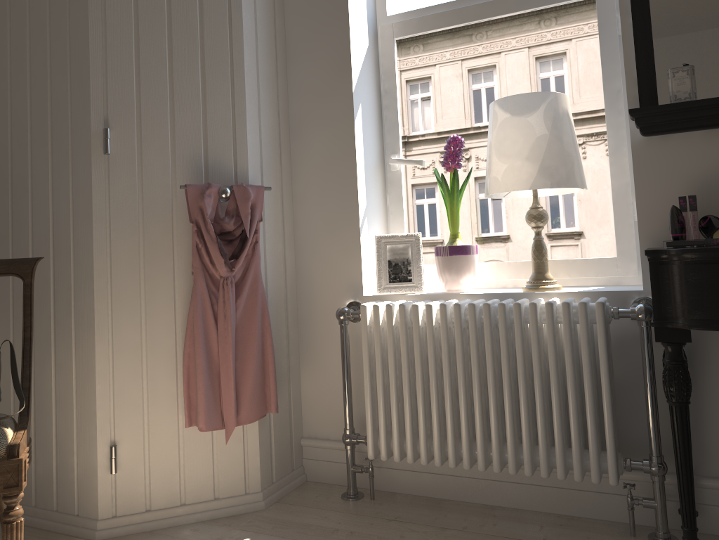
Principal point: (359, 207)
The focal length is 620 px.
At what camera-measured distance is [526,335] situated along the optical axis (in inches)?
75.8

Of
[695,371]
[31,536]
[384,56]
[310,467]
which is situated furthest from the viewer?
[384,56]

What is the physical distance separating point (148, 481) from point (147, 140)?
1.12 metres

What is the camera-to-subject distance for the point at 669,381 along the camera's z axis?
155cm

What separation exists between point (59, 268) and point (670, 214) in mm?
1932

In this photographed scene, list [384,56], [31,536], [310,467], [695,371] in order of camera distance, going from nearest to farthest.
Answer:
[695,371], [31,536], [310,467], [384,56]

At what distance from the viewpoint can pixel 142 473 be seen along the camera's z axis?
2.01m

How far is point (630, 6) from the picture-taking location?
6.30ft

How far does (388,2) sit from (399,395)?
1.60m

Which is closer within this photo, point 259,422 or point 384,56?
point 259,422

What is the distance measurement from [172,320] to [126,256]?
26cm

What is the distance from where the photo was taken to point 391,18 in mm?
2598

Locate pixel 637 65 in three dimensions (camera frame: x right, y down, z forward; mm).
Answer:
(855, -437, 1902)

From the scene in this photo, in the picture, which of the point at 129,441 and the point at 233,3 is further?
the point at 233,3

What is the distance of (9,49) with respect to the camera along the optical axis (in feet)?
7.43

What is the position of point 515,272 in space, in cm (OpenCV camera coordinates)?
(58, 24, 230)

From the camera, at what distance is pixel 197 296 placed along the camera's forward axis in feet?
6.70

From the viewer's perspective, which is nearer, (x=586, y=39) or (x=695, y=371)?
(x=695, y=371)

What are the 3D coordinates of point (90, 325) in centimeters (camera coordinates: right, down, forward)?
(-88, 38, 201)

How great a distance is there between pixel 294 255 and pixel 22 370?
101 cm

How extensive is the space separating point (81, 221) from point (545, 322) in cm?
153

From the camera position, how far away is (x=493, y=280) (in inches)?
92.9

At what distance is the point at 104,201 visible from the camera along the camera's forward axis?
2.05 m
